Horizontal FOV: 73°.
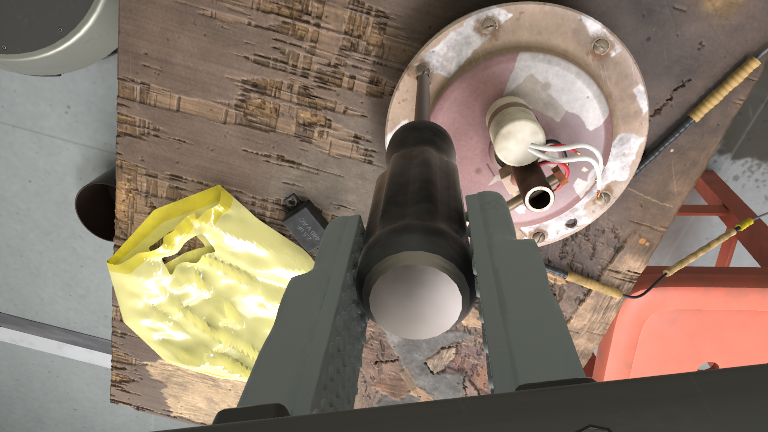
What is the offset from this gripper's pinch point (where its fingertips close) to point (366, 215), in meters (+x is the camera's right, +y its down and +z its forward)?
(-0.025, -0.006, 0.295)

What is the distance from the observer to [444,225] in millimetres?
131

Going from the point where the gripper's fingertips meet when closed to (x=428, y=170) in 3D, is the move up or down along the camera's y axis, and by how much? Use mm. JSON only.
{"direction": "up", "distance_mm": 19}

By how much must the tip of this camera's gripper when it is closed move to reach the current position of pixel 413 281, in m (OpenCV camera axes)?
(-0.003, 0.010, -0.035)

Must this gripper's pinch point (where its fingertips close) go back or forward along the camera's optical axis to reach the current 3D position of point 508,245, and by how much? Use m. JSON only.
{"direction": "back", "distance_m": 0.037}

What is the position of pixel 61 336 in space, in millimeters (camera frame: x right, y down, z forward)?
(-942, 352, 1518)

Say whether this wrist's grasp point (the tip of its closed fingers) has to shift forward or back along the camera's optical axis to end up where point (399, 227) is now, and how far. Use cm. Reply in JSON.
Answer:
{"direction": "back", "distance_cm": 2.8}

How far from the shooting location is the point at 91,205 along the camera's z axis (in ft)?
3.99

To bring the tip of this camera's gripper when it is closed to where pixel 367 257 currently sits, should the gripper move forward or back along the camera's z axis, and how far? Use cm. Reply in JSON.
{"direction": "back", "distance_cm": 3.0}

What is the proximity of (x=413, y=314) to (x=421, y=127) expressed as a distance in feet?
0.31

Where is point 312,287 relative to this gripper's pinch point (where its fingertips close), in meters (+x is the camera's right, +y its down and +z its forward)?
(-0.026, 0.011, -0.034)

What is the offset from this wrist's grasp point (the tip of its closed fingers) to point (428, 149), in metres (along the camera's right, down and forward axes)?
(0.004, -0.027, 0.018)

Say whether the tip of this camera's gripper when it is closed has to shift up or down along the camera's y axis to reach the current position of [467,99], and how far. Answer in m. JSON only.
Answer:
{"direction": "up", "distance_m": 0.081}

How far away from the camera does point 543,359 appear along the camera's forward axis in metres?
0.08

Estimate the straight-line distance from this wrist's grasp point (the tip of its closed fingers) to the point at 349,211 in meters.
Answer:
0.30

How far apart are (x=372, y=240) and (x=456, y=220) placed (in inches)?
0.95

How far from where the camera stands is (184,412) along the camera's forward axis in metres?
0.58

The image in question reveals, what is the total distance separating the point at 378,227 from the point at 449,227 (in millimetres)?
18

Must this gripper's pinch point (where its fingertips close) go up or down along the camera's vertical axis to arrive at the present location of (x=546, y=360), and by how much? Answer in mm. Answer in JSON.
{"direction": "down", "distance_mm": 18}

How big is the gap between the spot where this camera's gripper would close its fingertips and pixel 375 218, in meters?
0.01
